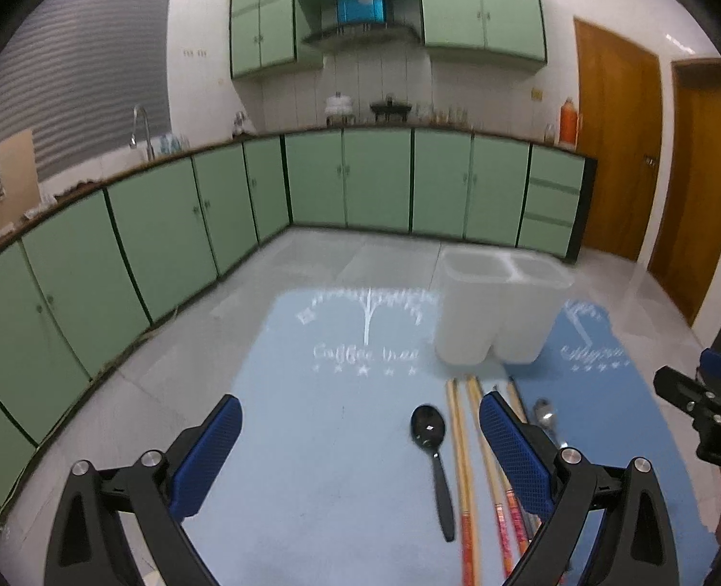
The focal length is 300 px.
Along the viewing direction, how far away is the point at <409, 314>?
Depth: 1.4 feet.
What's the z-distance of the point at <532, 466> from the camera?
Looks like 0.2 feet.
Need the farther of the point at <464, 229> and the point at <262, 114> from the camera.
The farther one is the point at <262, 114>.
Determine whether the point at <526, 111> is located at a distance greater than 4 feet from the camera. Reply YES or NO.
YES.
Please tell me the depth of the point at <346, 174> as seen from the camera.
Close to 6.2 feet.
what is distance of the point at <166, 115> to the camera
Somewhere near 4.5 feet.
